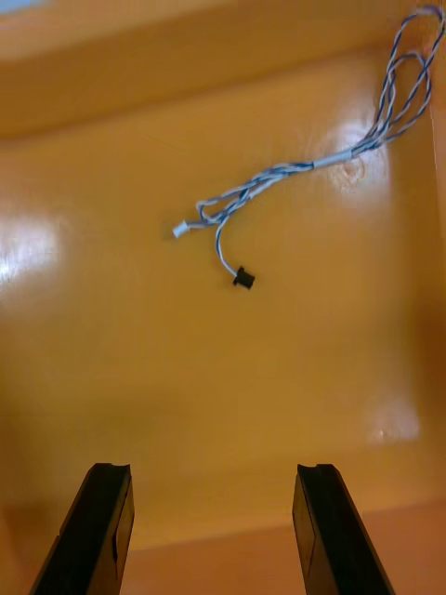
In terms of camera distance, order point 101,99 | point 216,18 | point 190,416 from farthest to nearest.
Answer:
point 190,416 → point 101,99 → point 216,18

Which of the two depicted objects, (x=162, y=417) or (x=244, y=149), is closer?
(x=244, y=149)

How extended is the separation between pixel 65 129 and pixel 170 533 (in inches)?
10.13

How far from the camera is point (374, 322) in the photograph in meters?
0.21

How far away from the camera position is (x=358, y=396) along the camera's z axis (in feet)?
0.72

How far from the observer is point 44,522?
244 millimetres

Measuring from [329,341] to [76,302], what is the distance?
0.15 metres

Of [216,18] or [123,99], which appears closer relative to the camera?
[216,18]

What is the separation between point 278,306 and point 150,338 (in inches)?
3.02

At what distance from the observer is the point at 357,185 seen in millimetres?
197

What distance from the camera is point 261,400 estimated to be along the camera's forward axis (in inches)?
8.76

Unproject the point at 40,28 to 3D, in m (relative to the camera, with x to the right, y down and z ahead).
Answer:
(-0.062, -0.096, 0.129)

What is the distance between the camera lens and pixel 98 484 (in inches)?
3.65

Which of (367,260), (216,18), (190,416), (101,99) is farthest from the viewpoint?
(190,416)

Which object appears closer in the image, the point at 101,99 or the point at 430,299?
the point at 101,99

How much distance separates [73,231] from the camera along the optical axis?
0.21 m

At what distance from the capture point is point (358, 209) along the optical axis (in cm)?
20.0

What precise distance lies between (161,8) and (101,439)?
0.22m

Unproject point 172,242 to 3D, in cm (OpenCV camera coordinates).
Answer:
(-2.4, -3.1, 20.5)

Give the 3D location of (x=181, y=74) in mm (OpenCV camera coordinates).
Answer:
(-16, -104, 170)

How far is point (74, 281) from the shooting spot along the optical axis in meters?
0.21

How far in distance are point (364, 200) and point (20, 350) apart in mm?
218

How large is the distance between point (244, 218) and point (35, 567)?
10.81 inches
